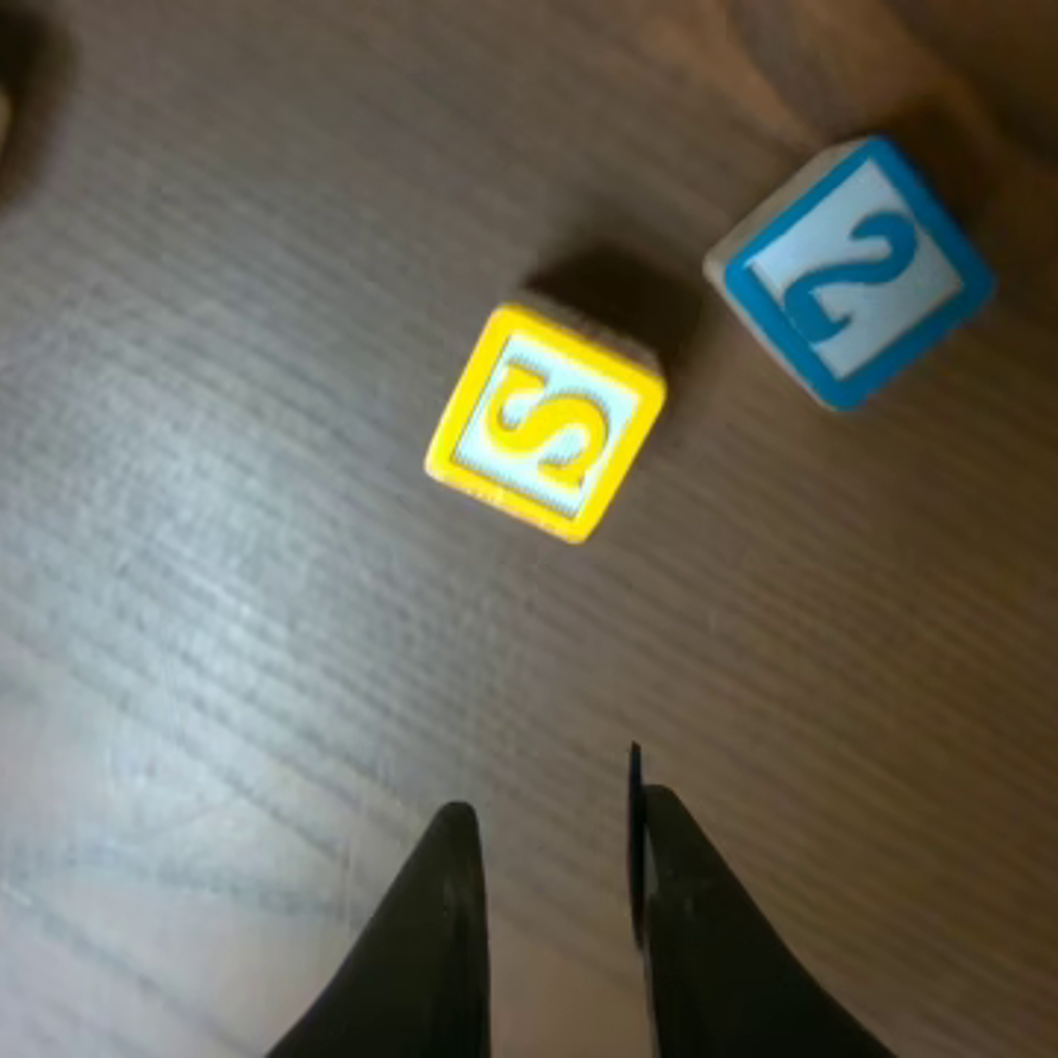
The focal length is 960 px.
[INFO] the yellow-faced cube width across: 1 inch
